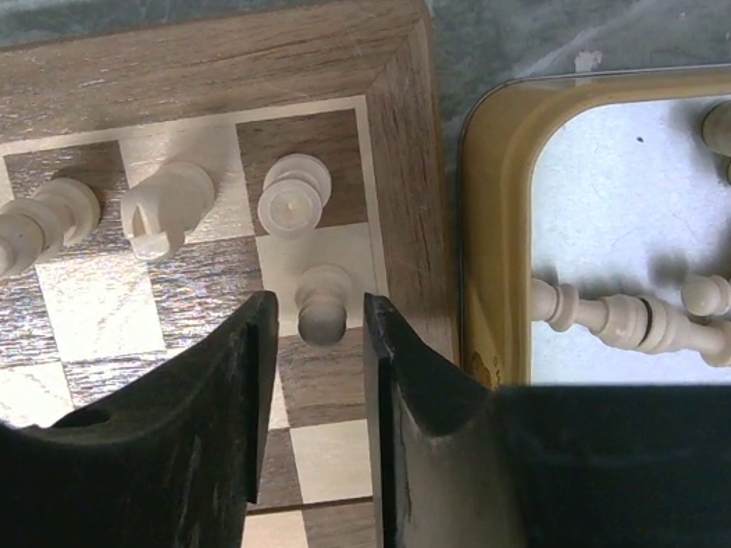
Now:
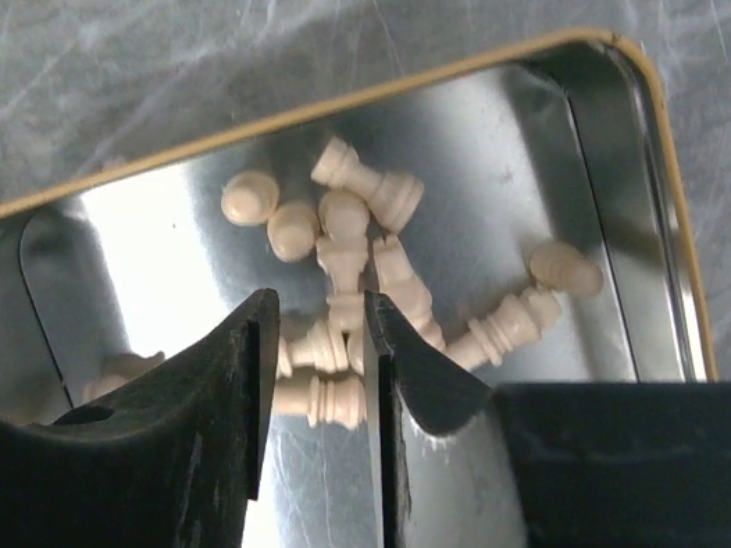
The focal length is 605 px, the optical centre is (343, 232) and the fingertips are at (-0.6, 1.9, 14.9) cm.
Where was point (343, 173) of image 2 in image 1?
out of view
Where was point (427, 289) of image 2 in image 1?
out of view
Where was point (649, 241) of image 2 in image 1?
out of view
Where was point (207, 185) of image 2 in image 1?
[688, 105]
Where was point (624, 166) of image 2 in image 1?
out of view
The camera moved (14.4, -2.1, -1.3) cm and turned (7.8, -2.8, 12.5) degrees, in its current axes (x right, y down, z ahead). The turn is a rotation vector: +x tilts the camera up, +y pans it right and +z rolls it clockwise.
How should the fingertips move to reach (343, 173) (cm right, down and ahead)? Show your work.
In image 1: out of view, so can't triangulate
Depth ≈ 17.4 cm
Right of the camera = (x − centre x) × depth / focal length = (343 − 343) × 17.4 / 605 = 0.0 cm
Down from the camera = (y − centre y) × depth / focal length = (173 − 232) × 17.4 / 605 = -1.7 cm
Offset = (right, down, depth) − fingertips = (0.0, -1.7, 17.4) − (-0.6, 1.9, 14.9) = (0.6, -3.6, 2.5) cm
Is that point where the fingertips would close? no
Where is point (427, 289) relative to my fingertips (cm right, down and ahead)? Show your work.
In image 1: out of view, so can't triangulate
Depth ≈ 18.3 cm
Right of the camera = (x − centre x) × depth / focal length = (427 − 343) × 18.3 / 605 = 2.5 cm
Down from the camera = (y − centre y) × depth / focal length = (289 − 232) × 18.3 / 605 = 1.7 cm
Offset = (right, down, depth) − fingertips = (2.5, 1.7, 18.3) − (-0.6, 1.9, 14.9) = (3.1, -0.2, 3.4) cm
Is that point where the fingertips would close? no
